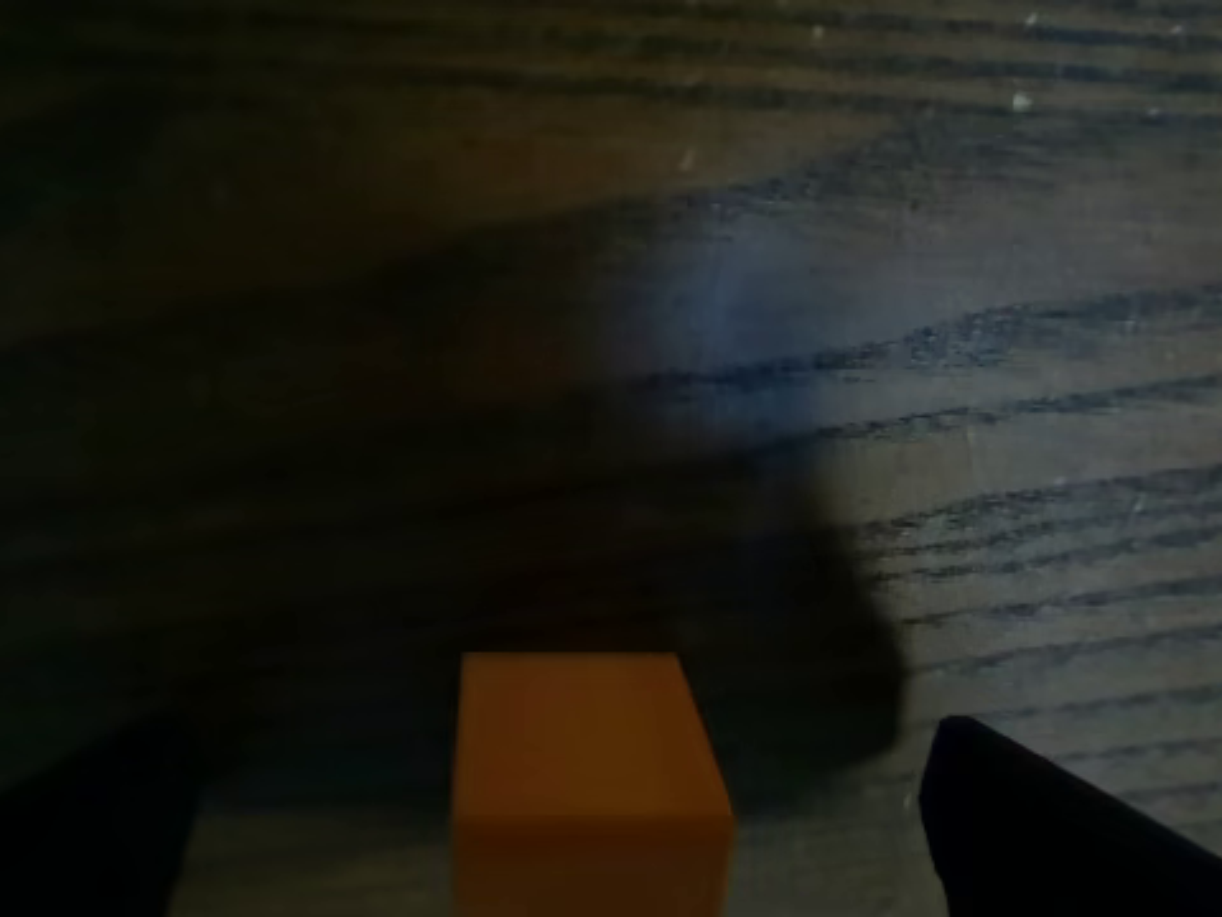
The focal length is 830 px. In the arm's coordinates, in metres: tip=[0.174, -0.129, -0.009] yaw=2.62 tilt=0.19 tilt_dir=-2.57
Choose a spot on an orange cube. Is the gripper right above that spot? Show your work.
Orange cube: pixel (591, 780)
Spot straight below the gripper: (551, 765)
Error right in the picture ≈ 0.003 m
Error up in the picture ≈ 0.011 m
Picture right, in the arm's axes = (cos(yaw), sin(yaw)) = (cos(2.62), sin(2.62)) = (-0.867, 0.498)
Picture up, in the arm's axes = (-sin(yaw), cos(yaw)) = (-0.498, -0.867)
Move = error right × picture right + error up × picture up = 0.003 × (-0.867, 0.498) + 0.011 × (-0.498, -0.867) = (-0.008, -0.008) m
Goal = tip + move = (0.174, -0.129) + (-0.008, -0.008) = (0.166, -0.137) m
Length of the move = √((-0.008)² + (-0.008)²) = 0.011 m
Lined up (within 0.02 m)? 0.011 < 0.02, so yes
